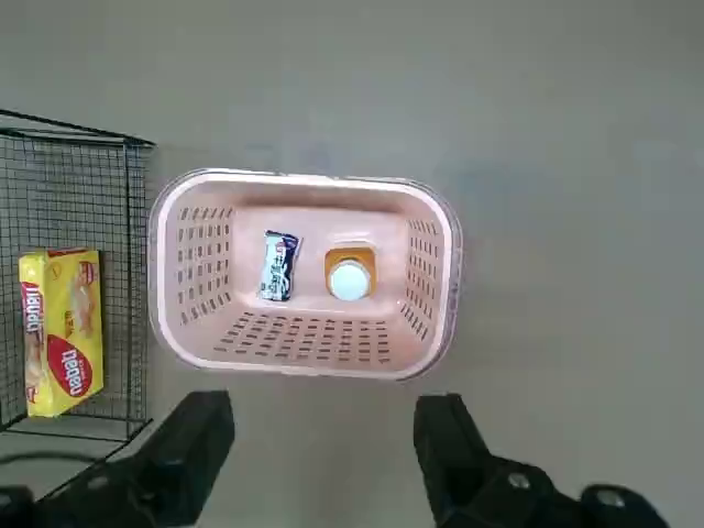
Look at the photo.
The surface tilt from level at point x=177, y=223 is 86 deg.
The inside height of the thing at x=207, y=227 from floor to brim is 17cm.
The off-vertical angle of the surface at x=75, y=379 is 11 deg.
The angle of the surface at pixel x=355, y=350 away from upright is 4 deg.
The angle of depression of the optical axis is 83 deg.
